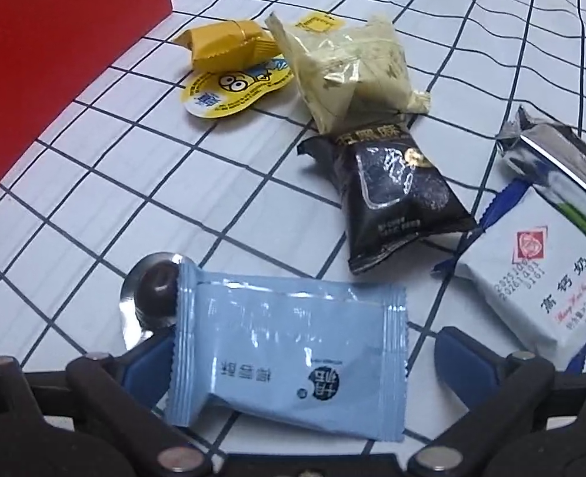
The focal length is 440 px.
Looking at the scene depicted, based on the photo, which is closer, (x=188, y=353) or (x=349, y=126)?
(x=188, y=353)

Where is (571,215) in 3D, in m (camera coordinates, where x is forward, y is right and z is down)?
(0.160, 0.119, -0.009)

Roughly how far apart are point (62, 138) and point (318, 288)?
192 millimetres

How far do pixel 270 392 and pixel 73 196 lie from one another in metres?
0.153

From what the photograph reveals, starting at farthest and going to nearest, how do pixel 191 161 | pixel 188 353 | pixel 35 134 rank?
pixel 35 134
pixel 191 161
pixel 188 353

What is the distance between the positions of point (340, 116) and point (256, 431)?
0.138 m

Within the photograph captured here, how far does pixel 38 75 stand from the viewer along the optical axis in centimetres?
22.6

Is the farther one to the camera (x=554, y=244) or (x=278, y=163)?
(x=278, y=163)

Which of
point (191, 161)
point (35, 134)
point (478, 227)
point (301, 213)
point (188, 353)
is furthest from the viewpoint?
point (35, 134)

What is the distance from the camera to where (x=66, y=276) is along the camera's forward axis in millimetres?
186

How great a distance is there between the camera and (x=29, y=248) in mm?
197

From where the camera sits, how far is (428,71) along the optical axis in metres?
0.242

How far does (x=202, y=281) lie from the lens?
0.152 meters

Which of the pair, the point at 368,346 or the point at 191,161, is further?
the point at 191,161

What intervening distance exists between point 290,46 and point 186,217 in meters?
0.094

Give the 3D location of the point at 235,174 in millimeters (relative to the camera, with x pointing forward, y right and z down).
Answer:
(209, -28, -31)

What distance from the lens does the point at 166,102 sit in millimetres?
246

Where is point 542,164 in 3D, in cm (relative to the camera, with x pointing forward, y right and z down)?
(17.1, 11.1, -3.3)

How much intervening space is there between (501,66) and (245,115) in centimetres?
16.5

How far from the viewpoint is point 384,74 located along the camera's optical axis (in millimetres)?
193

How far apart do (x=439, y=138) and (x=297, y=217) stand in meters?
0.086

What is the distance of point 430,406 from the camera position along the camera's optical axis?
0.468ft

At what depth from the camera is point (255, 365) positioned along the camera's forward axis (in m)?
0.136
